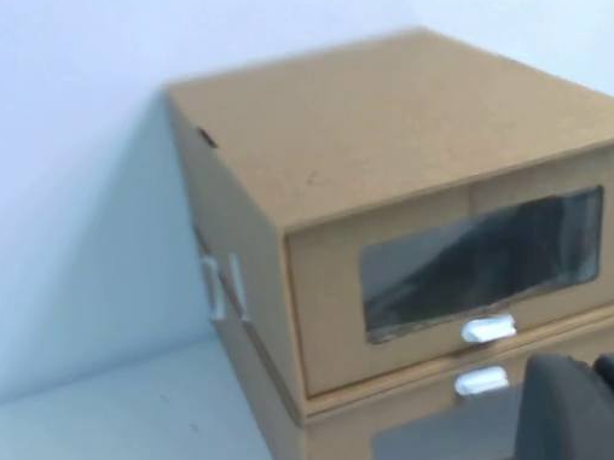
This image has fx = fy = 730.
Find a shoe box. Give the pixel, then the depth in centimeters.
403,147, 49.7 cm
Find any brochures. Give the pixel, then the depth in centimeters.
Brochures not found
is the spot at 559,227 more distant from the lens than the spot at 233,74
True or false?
False
